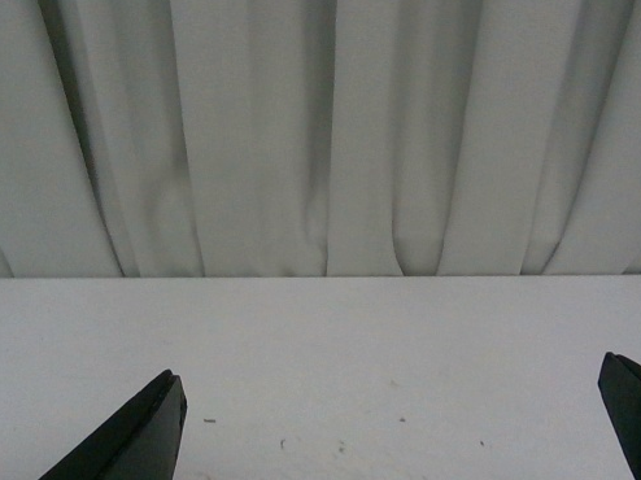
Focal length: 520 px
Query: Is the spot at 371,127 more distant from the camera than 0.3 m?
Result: yes
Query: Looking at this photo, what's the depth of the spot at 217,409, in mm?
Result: 414
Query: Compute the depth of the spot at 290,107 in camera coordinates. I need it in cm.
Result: 46.0
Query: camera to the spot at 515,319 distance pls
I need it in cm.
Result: 54.1
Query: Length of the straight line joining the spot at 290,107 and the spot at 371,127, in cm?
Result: 7.4
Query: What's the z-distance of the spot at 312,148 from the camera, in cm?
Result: 48.9
